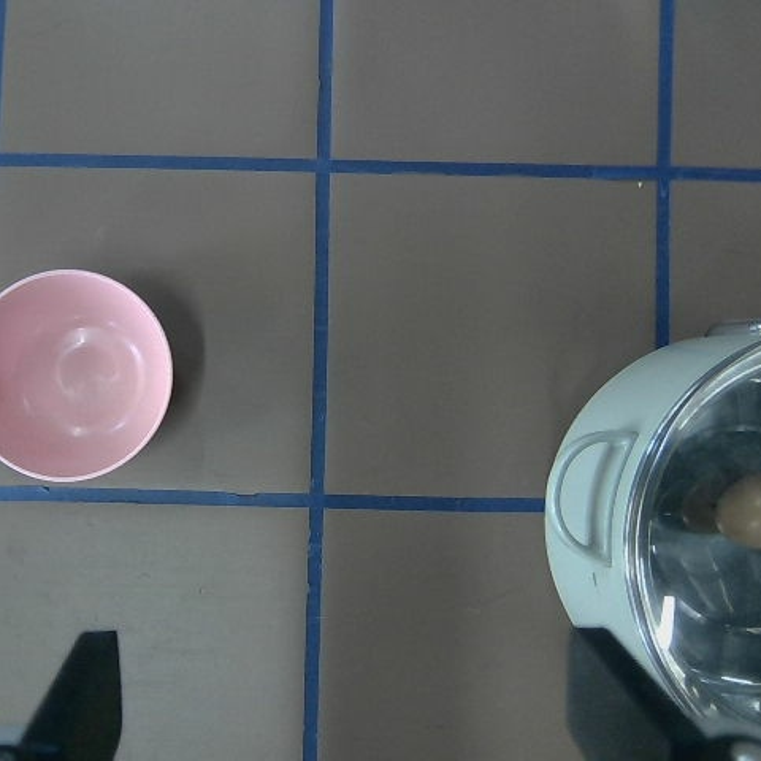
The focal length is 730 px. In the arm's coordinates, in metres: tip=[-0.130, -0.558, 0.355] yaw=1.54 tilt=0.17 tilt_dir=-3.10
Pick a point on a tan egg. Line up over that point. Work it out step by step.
Tan egg: at (750, 506)
Spot straight below the gripper: (307, 499)
Offset right in the picture: about 0.265 m
Offset up in the picture: about 0.000 m
Picture right, in the arm's axes = (cos(yaw), sin(yaw)) = (cos(1.54), sin(1.54)) = (0.031, 1.000)
Picture up, in the arm's axes = (-sin(yaw), cos(yaw)) = (-1.000, 0.031)
Move = offset right * picture right + offset up * picture up = 0.265 * (0.031, 1.000) + 0.000 * (-1.000, 0.031) = (0.008, 0.265) m
Target = tip + move = (-0.130, -0.558) + (0.008, 0.265) = (-0.122, -0.293) m
Distance to move = sqrt(0.008^2 + 0.265^2) = 0.265 m
Lined up already (within 0.02 m)? 0.265 >= 0.02, so no
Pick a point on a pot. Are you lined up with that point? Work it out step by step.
Pot: at (631, 500)
Spot straight below the gripper: (307, 499)
Offset right in the picture: about 0.167 m
Offset up in the picture: about 0.010 m
Picture right, in the arm's axes = (cos(yaw), sin(yaw)) = (cos(1.54), sin(1.54)) = (0.031, 1.000)
Picture up, in the arm's axes = (-sin(yaw), cos(yaw)) = (-1.000, 0.031)
Move = offset right * picture right + offset up * picture up = 0.167 * (0.031, 1.000) + 0.010 * (-1.000, 0.031) = (-0.005, 0.167) m
Target = tip + move = (-0.130, -0.558) + (-0.005, 0.167) = (-0.135, -0.391) m
Distance to move = sqrt((-0.005)^2 + 0.167^2) = 0.167 m
Lined up (within 0.02 m)? 0.167 >= 0.02, so no
